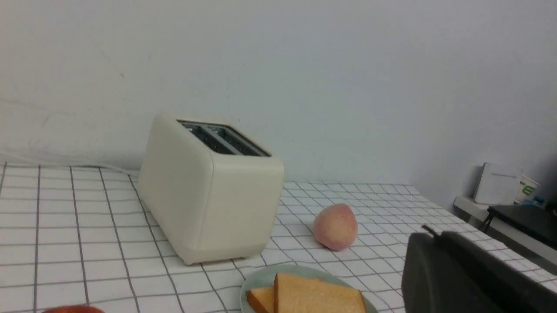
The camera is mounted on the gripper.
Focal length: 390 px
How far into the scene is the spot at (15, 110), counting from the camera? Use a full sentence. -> Relative to the camera, the spot at (15, 110) sits at a depth of 65.4 centimetres.
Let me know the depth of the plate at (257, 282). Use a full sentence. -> From the viewpoint of this photo, the plate at (257, 282) is 52.7 centimetres away.
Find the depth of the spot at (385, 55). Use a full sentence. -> The camera sees the spot at (385, 55) at a depth of 96.0 centimetres.
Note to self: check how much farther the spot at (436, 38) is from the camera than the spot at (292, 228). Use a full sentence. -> Behind the spot at (292, 228), at a greater camera distance, sits the spot at (436, 38), by 26.4 centimetres.
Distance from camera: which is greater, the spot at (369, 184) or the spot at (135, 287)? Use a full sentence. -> Of the spot at (369, 184) and the spot at (135, 287), the one sitting further away is the spot at (369, 184).
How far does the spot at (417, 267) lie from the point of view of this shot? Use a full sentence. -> The spot at (417, 267) sits 10.3 centimetres from the camera.
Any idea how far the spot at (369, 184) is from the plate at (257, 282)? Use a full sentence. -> The distance from the spot at (369, 184) to the plate at (257, 282) is 66.3 centimetres.
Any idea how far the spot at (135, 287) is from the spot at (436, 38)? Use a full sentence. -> From the spot at (135, 287) to the spot at (436, 38) it is 91.8 centimetres.
